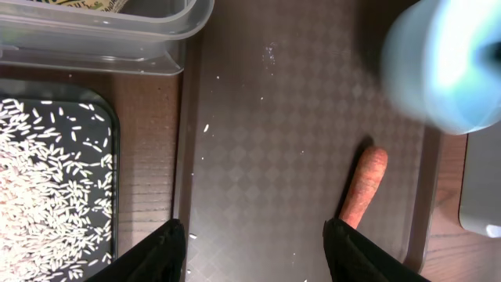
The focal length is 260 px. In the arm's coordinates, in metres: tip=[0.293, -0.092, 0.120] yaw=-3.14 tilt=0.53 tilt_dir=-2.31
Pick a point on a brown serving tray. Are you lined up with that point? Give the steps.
Brown serving tray: pixel (286, 109)
Spot straight below the gripper: (194, 170)
Offset right in the picture ≈ 0.084 m
Offset up in the picture ≈ 0.053 m
Picture right, in the arm's axes = (cos(yaw), sin(yaw)) = (cos(-3.14), sin(-3.14)) = (-1.000, -0.002)
Picture up, in the arm's axes = (-sin(yaw), cos(yaw)) = (0.002, -1.000)
Move = offset right × picture right + offset up × picture up = 0.084 × (-1.000, -0.002) + 0.053 × (0.002, -1.000) = (-0.084, -0.053) m
Target = tip + move = (0.293, -0.092) + (-0.084, -0.053) = (0.209, -0.145) m
Distance to move = √((-0.084)² + (-0.053)²) = 0.099 m
Lined up (within 0.02 m)? 0.099 ≥ 0.02, so no
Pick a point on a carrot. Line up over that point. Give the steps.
Carrot: pixel (371, 167)
Spot straight below the gripper: (194, 170)
Offset right in the picture ≈ 0.167 m
Offset up in the picture ≈ -0.002 m
Picture right, in the arm's axes = (cos(yaw), sin(yaw)) = (cos(-3.14), sin(-3.14)) = (-1.000, -0.002)
Picture up, in the arm's axes = (-sin(yaw), cos(yaw)) = (0.002, -1.000)
Move = offset right × picture right + offset up × picture up = 0.167 × (-1.000, -0.002) + (-0.002) × (0.002, -1.000) = (-0.167, 0.002) m
Target = tip + move = (0.293, -0.092) + (-0.167, 0.002) = (0.126, -0.090) m
Distance to move = √((-0.167)² + 0.002²) = 0.167 m
Lined up to begin with (within 0.02 m)? 0.167 ≥ 0.02, so no
